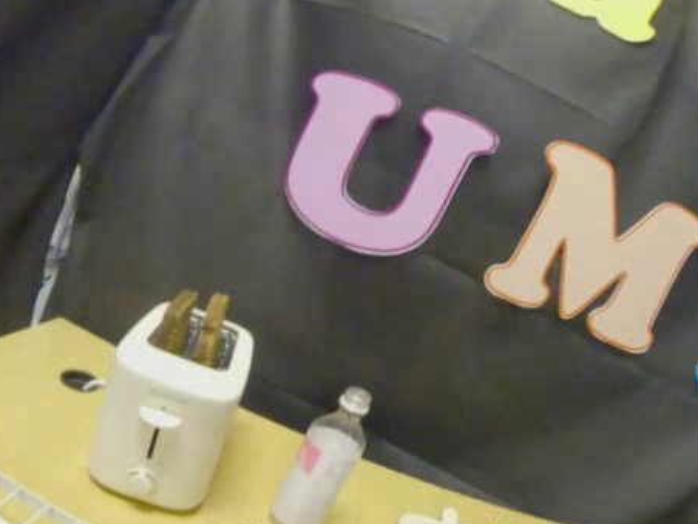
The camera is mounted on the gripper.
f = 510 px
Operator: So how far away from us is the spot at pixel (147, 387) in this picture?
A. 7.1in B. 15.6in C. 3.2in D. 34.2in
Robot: B.
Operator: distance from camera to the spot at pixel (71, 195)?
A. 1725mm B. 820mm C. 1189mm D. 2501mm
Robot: B.
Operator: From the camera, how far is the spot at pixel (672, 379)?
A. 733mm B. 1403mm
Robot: A.
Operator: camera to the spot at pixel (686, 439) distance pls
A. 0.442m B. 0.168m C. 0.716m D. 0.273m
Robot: C.
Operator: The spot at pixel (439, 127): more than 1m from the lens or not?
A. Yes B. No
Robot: B.
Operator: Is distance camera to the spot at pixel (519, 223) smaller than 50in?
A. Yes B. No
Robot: A.
